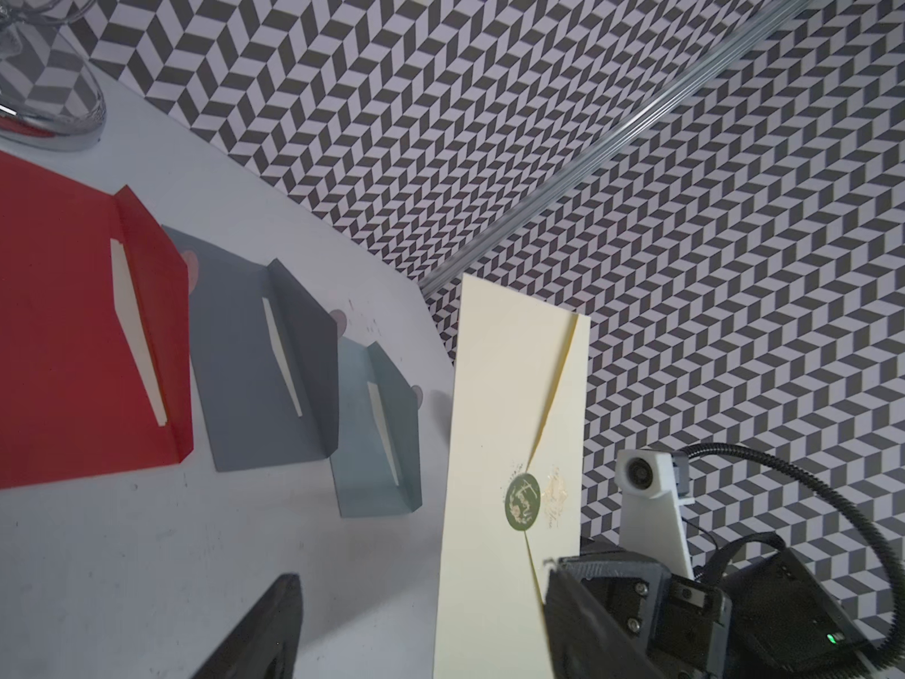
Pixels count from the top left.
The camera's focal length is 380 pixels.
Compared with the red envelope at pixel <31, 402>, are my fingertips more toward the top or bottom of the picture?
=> bottom
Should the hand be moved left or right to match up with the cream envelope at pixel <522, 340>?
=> right
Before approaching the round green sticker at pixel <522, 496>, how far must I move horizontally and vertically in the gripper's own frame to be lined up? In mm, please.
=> right by 65 mm and down by 71 mm
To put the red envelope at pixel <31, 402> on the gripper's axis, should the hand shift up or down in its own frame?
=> down
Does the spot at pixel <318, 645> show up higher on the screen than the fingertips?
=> no
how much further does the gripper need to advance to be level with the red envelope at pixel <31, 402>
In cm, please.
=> 11.8 cm
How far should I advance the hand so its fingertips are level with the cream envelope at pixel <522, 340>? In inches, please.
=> 5.5 in
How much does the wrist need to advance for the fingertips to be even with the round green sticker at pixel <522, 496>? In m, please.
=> 0.099 m
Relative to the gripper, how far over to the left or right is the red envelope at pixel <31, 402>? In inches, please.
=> left by 8.3 in
